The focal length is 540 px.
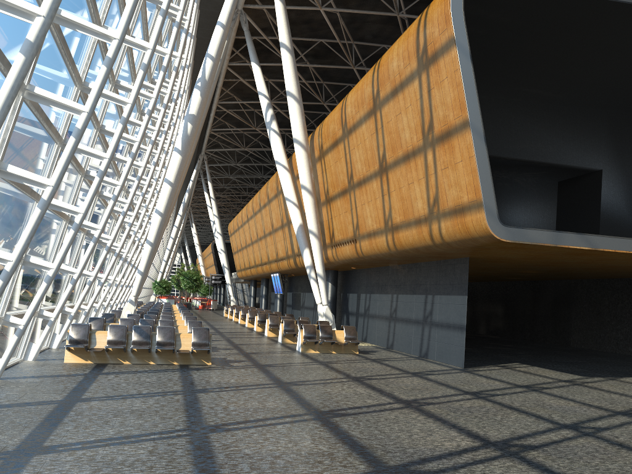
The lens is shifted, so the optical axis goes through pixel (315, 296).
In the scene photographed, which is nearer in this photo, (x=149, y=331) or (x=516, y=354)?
(x=149, y=331)

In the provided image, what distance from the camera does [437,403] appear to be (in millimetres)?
9396

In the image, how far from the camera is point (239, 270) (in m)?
47.5

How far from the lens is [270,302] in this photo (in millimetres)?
43281

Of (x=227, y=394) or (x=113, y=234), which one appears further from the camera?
(x=113, y=234)

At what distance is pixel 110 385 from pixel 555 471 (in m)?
7.28

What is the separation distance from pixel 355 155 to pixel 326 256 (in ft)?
19.3

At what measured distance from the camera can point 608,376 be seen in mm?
14681

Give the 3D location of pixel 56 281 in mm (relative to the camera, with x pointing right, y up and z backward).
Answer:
(-6452, 372, -13527)

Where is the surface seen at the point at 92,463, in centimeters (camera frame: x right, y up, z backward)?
(-219, -164, -533)

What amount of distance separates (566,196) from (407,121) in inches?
399

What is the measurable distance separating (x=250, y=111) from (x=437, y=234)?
122 ft

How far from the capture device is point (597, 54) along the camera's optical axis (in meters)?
14.2

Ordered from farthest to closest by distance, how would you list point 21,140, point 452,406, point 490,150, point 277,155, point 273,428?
point 277,155
point 490,150
point 452,406
point 21,140
point 273,428

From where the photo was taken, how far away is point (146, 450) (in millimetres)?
5842

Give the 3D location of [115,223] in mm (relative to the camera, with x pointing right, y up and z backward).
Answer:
(-7481, 2694, -20262)

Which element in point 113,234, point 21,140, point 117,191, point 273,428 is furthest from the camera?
point 113,234

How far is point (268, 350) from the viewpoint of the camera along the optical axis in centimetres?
1696

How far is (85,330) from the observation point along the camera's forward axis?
1240 centimetres

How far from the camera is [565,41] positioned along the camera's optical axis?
44.1 feet

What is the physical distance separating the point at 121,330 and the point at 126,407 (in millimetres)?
5043

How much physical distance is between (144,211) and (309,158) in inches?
257

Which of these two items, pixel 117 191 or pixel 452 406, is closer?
pixel 452 406
